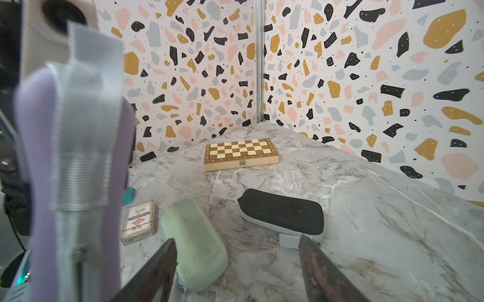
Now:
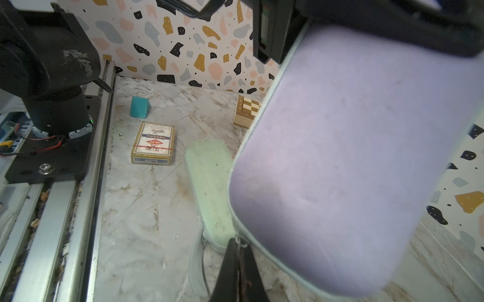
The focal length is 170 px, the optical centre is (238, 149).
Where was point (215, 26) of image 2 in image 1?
[170, 102]
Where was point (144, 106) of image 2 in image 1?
[128, 194]
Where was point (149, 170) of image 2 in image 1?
[138, 246]
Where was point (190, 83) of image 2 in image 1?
[168, 150]
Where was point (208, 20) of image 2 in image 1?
[163, 100]
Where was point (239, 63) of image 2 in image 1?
[202, 117]
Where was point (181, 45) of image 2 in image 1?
[150, 127]
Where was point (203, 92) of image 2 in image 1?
[178, 155]
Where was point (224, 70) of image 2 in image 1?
[192, 127]
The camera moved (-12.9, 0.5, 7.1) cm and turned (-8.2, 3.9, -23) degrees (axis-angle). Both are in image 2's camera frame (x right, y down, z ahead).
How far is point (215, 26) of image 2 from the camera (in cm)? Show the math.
In image 1: (170, 102)
Lens distortion: small, but non-square pixels can throw off triangulation
Depth ~ 54.7 cm
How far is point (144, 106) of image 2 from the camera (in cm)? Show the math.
In image 1: (128, 194)
Lens distortion: small
Without the rotation = (128, 194) rotated by (8.2, -3.9, 23) degrees = (108, 121)
Shift in x = 108 - 144 = -36 px
Pixels from centre = 108 - 238 = -130 px
Depth = (focal length * move right - pixels from centre * move ahead) / shift = (170 * (-12.9) - (-130) * 7.1) / (-36) = (-2193 - (-923)) / (-36) = -1270 / (-36) = 35.3 cm
